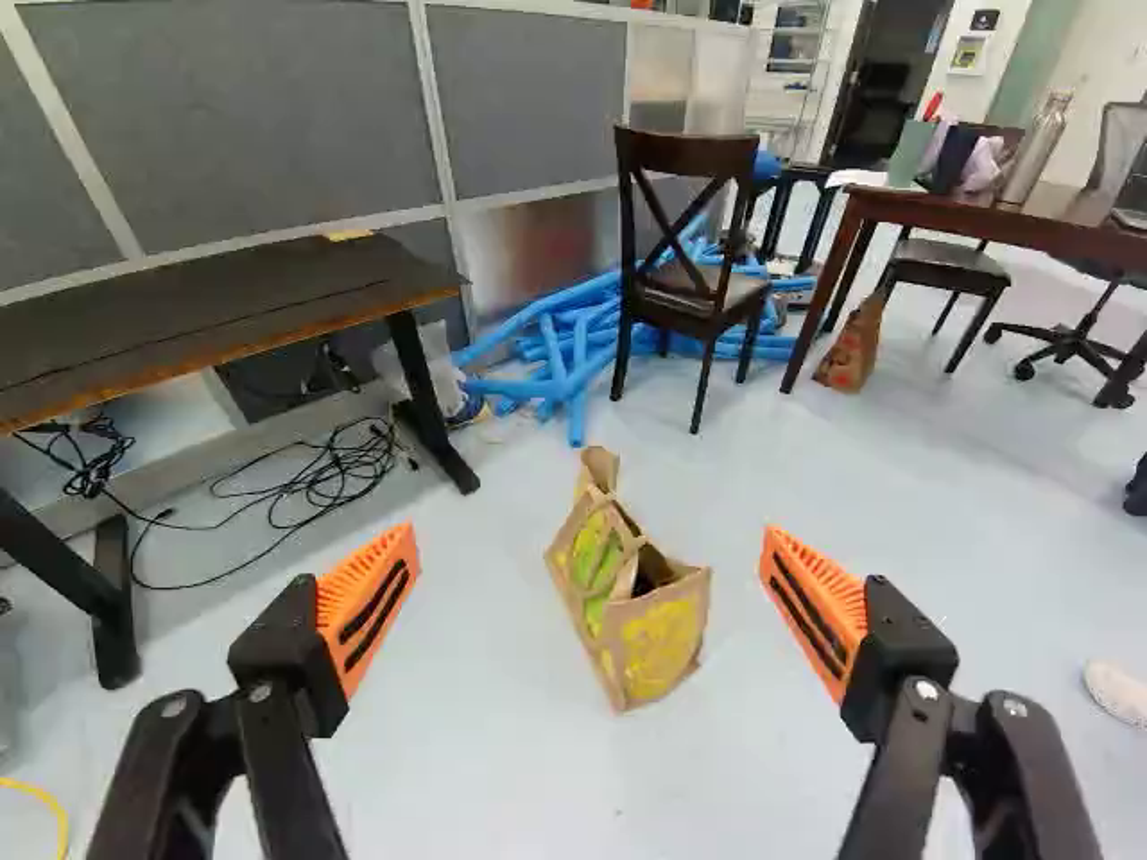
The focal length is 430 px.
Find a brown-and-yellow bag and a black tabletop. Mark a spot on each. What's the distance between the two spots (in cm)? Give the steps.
Brown-and-yellow bag: at (656, 636), depth ~ 81.2 cm
Black tabletop: at (198, 319), depth ~ 80.2 cm
Offset in the image plane ~ 105.3 cm
Depth offset = 81.2 - 80.2 = 1.0 cm
Total distance = sqrt(offset in the image plane**2 + depth offset**2) = sqrt(105.3**2 + 1.0**2) = 105.3 cm
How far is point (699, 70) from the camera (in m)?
1.91
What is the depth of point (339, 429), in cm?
159.6
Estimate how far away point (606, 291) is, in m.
2.11
